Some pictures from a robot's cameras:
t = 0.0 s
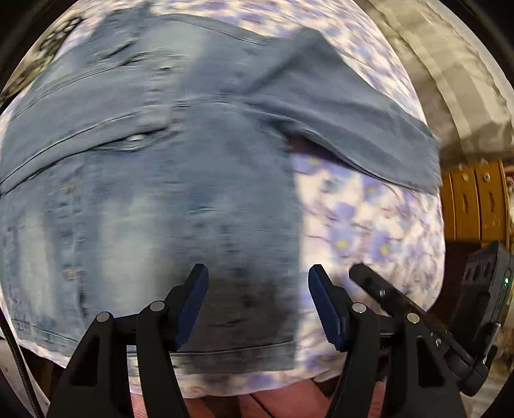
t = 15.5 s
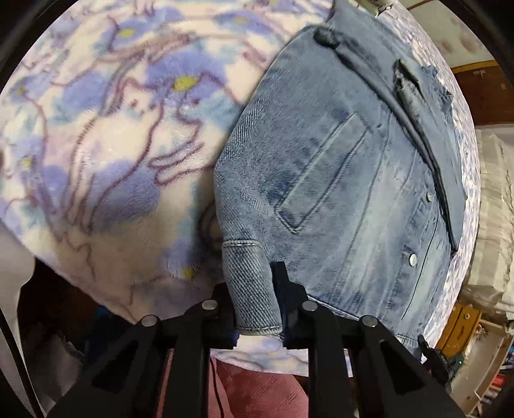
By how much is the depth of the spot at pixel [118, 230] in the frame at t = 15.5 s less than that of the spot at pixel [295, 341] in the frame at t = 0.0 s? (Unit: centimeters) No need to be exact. 12 cm
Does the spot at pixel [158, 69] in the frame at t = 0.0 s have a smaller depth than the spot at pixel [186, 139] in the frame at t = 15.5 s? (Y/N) N
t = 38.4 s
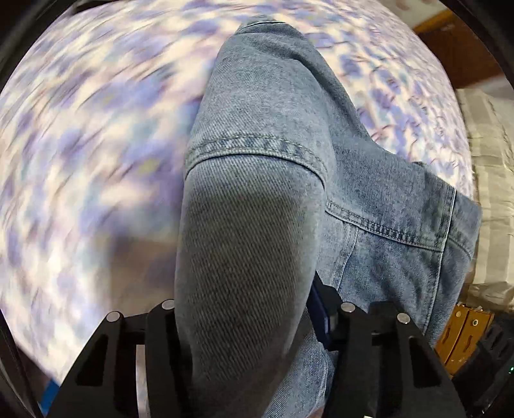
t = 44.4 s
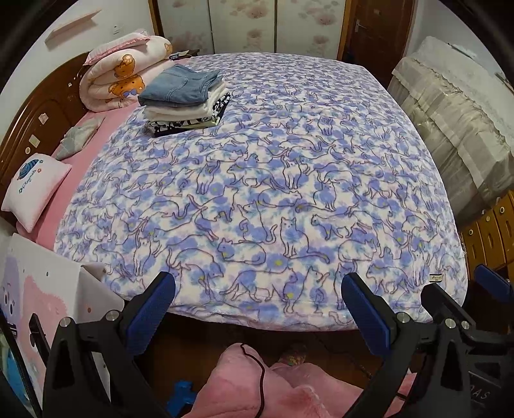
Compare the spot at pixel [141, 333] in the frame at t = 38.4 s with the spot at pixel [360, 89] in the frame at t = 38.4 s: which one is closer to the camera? the spot at pixel [141, 333] in the frame at t = 38.4 s
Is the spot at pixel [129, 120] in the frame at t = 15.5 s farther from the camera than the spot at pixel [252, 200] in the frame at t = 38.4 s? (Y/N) Y
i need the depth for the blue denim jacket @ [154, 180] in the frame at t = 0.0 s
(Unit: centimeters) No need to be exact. 19 cm
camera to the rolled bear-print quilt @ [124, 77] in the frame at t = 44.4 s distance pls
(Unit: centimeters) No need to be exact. 74 cm
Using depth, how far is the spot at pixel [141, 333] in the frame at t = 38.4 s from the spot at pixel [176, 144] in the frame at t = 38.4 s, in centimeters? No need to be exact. 13 cm
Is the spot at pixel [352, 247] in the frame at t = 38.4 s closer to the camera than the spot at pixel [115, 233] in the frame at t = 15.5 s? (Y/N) N
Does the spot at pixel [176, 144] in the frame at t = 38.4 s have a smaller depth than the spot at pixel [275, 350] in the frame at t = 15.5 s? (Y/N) Y
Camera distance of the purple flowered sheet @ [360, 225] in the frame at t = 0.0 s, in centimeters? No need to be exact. 25 cm
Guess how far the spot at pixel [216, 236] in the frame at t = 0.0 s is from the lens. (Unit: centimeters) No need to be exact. 20 cm
